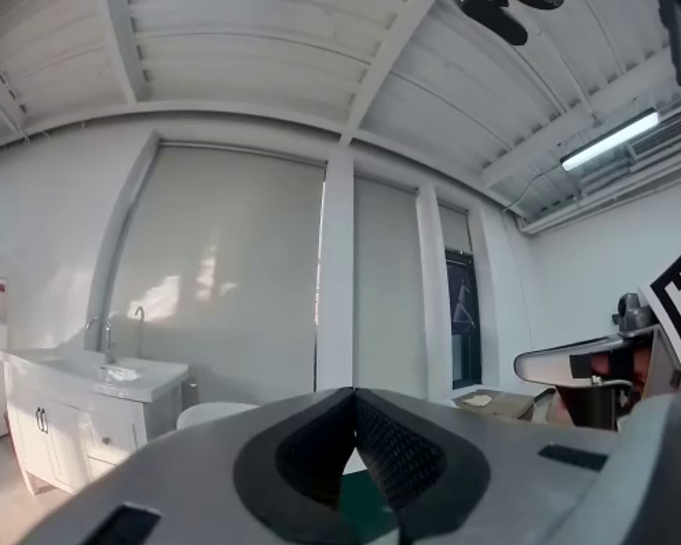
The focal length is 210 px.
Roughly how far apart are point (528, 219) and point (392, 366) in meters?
3.270

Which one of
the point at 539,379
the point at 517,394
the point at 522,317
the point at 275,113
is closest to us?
the point at 539,379

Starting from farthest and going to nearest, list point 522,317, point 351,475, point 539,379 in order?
point 522,317 → point 351,475 → point 539,379

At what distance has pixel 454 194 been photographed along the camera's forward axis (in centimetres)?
227.5

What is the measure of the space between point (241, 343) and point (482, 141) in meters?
2.960

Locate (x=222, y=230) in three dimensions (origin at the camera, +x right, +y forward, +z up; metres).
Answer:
(-0.878, 1.454, 0.319)

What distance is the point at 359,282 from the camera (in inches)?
66.92

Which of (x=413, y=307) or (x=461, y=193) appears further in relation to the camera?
(x=461, y=193)

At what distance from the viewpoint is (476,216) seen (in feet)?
7.798

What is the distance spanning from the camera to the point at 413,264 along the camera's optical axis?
1.947m

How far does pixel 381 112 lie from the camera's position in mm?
1673

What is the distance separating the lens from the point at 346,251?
5.247 ft

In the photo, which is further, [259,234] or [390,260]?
[390,260]

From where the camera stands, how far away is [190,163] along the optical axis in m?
1.496

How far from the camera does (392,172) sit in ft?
6.658

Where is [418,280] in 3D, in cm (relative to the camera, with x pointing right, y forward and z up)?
(75.2, 192.3, -6.8)

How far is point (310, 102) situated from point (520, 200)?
3.018m

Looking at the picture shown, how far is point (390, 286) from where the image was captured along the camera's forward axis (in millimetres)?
1786

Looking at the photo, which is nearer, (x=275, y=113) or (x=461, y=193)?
(x=275, y=113)

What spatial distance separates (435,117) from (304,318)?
2175 millimetres

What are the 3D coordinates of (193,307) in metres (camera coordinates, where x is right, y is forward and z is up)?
(-0.991, 1.249, -0.220)

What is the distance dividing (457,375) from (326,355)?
5.417 feet

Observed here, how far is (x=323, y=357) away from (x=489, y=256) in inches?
86.15
